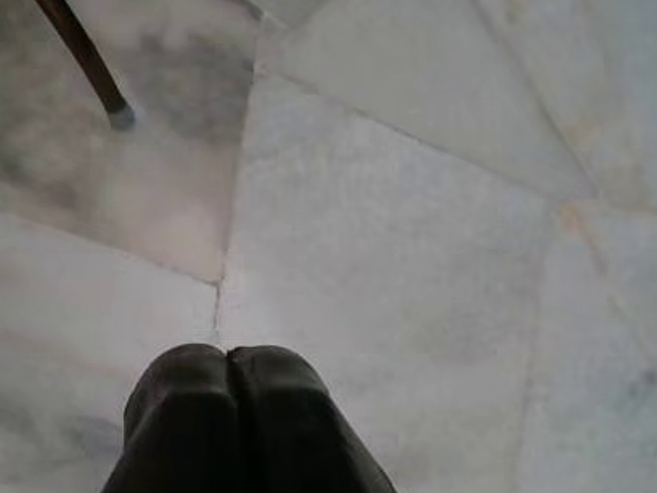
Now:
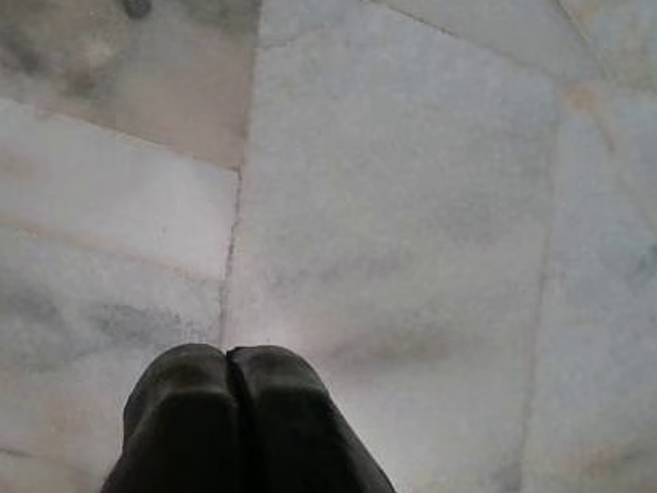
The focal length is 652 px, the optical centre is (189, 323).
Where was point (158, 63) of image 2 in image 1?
[140, 175]
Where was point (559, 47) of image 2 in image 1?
[551, 164]
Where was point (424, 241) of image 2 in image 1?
[405, 361]
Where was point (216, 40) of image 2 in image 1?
[199, 153]
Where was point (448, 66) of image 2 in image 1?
[436, 182]
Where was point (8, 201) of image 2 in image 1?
out of view
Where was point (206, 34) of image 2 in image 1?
[190, 146]
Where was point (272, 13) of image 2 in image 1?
[257, 126]
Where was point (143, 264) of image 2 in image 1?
[118, 376]
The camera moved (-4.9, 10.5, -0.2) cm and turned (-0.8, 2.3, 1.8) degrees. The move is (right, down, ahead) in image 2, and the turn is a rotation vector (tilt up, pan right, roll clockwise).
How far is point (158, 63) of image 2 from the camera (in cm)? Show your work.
Same point in image 1: (140, 175)
Lens distortion: small
Without the rotation = (140, 175) rotated by (0.8, -2.3, -1.8) degrees = (109, 167)
Shift in y = 167 - 63 = 104 px
Pixels from centre = 167 - 323 = -156 px
Depth = (focal length · move down - pixels from centre · move ahead) / shift = (652 · 10.5 - (-156) · (-0.2)) / 104 = (6846 - 31.2) / 104 = 6814.8 / 104 = 65.5 cm
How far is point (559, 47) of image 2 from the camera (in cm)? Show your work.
Same point in image 1: (551, 164)
Lens distortion: small
Without the rotation = (551, 164) rotated by (0.8, -2.3, -1.8) degrees = (514, 147)
Shift in y = 147 - 47 = 100 px
Pixels from centre = 147 - 323 = -176 px
Depth = (focal length · move down - pixels from centre · move ahead) / shift = (652 · 10.5 - (-176) · (-0.2)) / 100 = (6846 - 35.2) / 100 = 6810.8 / 100 = 68.1 cm
